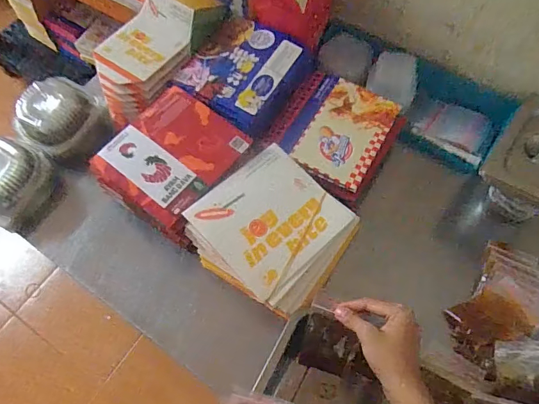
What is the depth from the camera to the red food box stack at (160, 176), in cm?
64.3
